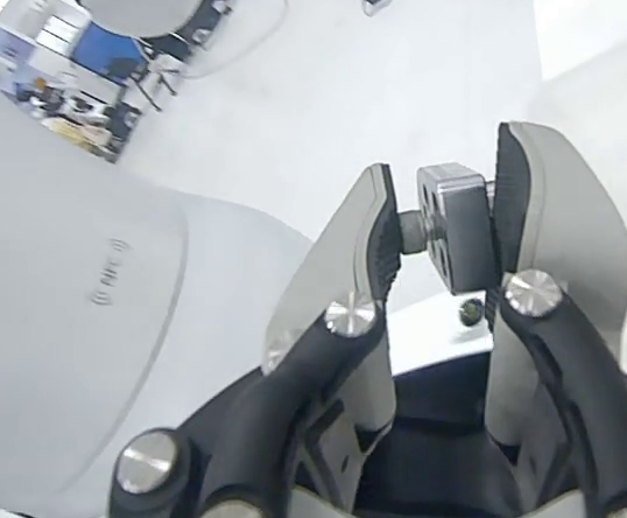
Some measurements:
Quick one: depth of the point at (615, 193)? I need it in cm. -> 34.4
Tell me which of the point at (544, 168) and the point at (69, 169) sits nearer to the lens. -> point at (544, 168)
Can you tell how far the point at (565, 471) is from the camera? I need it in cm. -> 7.2
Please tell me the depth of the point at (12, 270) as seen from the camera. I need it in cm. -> 31.6
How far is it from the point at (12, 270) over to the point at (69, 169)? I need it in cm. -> 7.4
